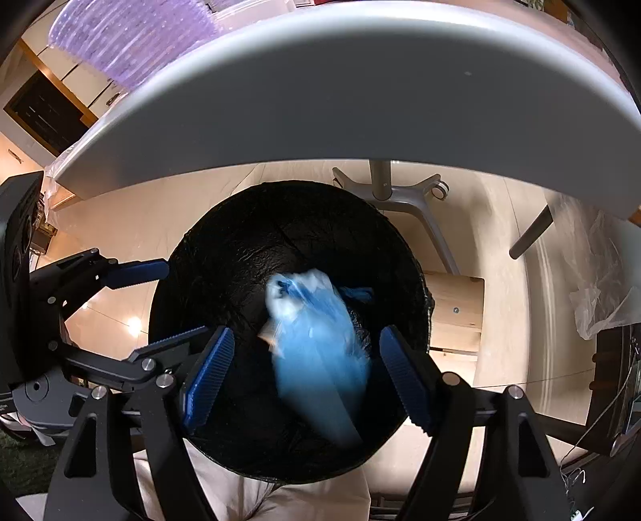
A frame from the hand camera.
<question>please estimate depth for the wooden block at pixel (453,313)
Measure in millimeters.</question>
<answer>About 351 mm.</answer>
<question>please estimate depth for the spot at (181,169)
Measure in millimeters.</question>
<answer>About 73 mm.</answer>
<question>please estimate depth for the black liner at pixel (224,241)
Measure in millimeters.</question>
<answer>About 197 mm.</answer>
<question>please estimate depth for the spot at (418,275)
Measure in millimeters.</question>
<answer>About 134 mm.</answer>
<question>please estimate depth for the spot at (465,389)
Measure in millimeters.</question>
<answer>About 64 mm.</answer>
